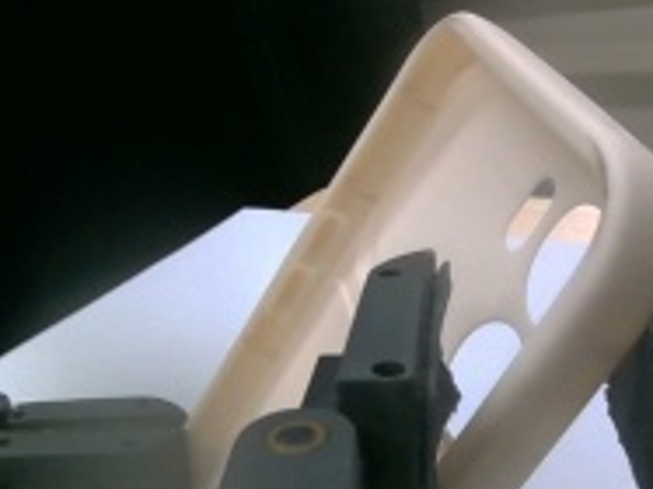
Operator: I'd like the distance from the camera to the spot at pixel [85, 151]. I need it in m. Tell me briefly.
Robot: Depth: 1.5m.
Operator: Distance from the spot at pixel [85, 151] to the spot at pixel [298, 75]? I need it in m. Answer in a sentence.
Robot: It comes to 0.4m.
Operator: Determine whether the spot at pixel [647, 57] or the spot at pixel [378, 239] is closer to the camera. Answer in a sentence.
Robot: The spot at pixel [378, 239] is in front.
Operator: How far away from the viewer does the spot at pixel [78, 85] sit? I need it in m. Answer in a sentence.
Robot: The depth is 1.5m.
Operator: What's the camera's distance to the spot at pixel [155, 256]? I need it in m. Tell me briefly.
Robot: Estimated at 1.6m.
Operator: Please give distance of the spot at pixel [647, 57] from the spot at pixel [378, 239]. I need it in m. Tell me briefly.
Robot: Approximately 1.5m.
